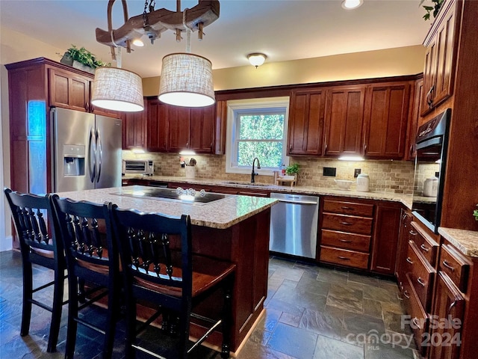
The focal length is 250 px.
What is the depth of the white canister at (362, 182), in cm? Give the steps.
Edges: (362, 173), (362, 192)
Physical size ≈ 25.0 cm
Size in the image = 192 − 173 = 19 px
Distance = focal length × physical size / size in the image = 250 × 25.0 / 19 = 328.9 cm
